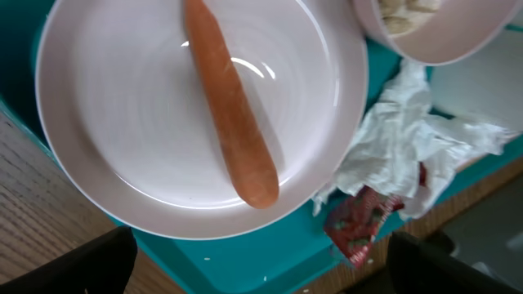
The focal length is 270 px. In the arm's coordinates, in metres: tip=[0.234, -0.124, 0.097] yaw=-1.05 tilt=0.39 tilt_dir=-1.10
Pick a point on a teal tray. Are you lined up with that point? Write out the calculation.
Teal tray: pixel (286, 260)
Spot straight below the gripper: (204, 134)
Gap right in the picture ≈ 0.068 m
Gap up in the picture ≈ -0.151 m
Picture right, in the arm's axes = (cos(yaw), sin(yaw)) = (cos(-1.05), sin(-1.05)) = (0.498, -0.867)
Picture up, in the arm's axes = (-sin(yaw), cos(yaw)) = (0.867, 0.498)
Move = gap right × picture right + gap up × picture up = 0.068 × (0.498, -0.867) + (-0.151) × (0.867, 0.498) = (-0.097, -0.134) m
Target = tip + move = (0.234, -0.124) + (-0.097, -0.134) = (0.137, -0.258) m
Distance to move = √((-0.097)² + (-0.134)²) = 0.165 m
Lined up (within 0.02 m)? 0.165 ≥ 0.02, so no
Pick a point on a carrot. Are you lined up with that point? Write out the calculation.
Carrot: pixel (251, 168)
Spot straight below the gripper: (204, 134)
Gap right in the picture ≈ 0.023 m
Gap up in the picture ≈ -0.017 m
Picture right, in the arm's axes = (cos(yaw), sin(yaw)) = (cos(-1.05), sin(-1.05)) = (0.498, -0.867)
Picture up, in the arm's axes = (-sin(yaw), cos(yaw)) = (0.867, 0.498)
Move = gap right × picture right + gap up × picture up = 0.023 × (0.498, -0.867) + (-0.017) × (0.867, 0.498) = (-0.003, -0.028) m
Target = tip + move = (0.234, -0.124) + (-0.003, -0.028) = (0.231, -0.152) m
Distance to move = √((-0.003)² + (-0.028)²) = 0.028 m
Lined up (within 0.02 m)? 0.028 ≥ 0.02, so no
